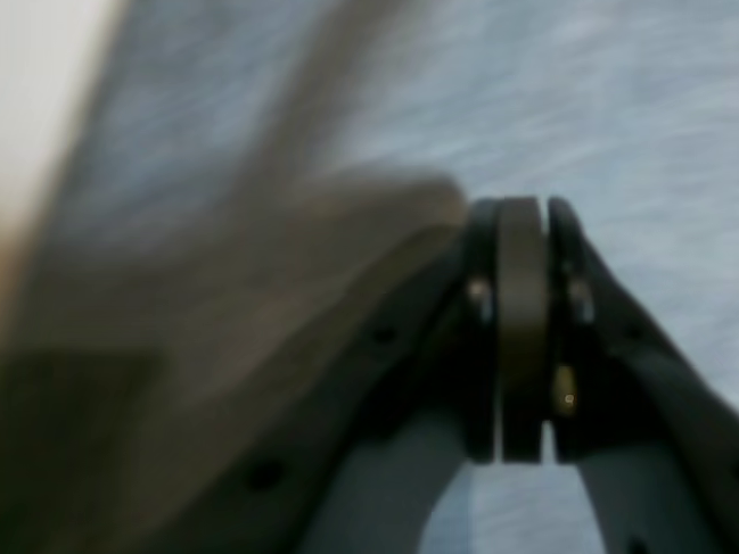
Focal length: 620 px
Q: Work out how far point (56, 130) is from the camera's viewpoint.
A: About 135 millimetres
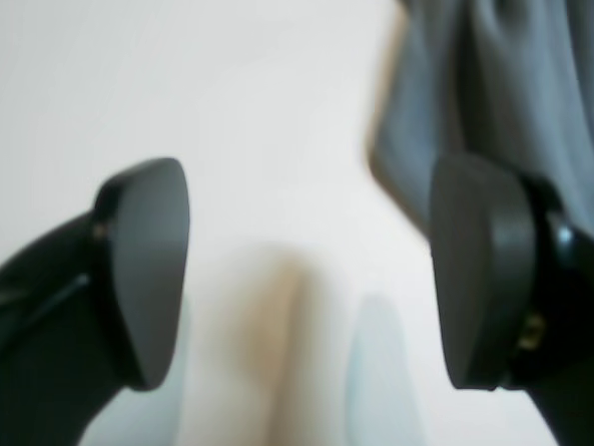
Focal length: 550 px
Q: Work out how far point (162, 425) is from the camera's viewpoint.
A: About 150 millimetres
